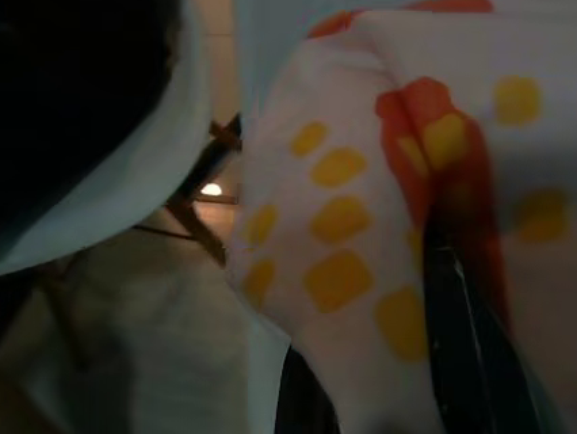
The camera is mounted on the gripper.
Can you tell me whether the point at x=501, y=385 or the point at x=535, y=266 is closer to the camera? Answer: The point at x=501, y=385 is in front.
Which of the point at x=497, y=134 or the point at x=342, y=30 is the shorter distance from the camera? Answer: Looks like the point at x=497, y=134.
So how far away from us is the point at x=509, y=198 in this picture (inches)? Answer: About 3.3 inches from the camera.
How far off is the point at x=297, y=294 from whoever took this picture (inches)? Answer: The point at x=297, y=294 sits about 2.8 inches away.
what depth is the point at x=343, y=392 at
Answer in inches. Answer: Looks like 2.5 inches.
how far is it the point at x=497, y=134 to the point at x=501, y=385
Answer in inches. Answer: The distance is about 1.6 inches.
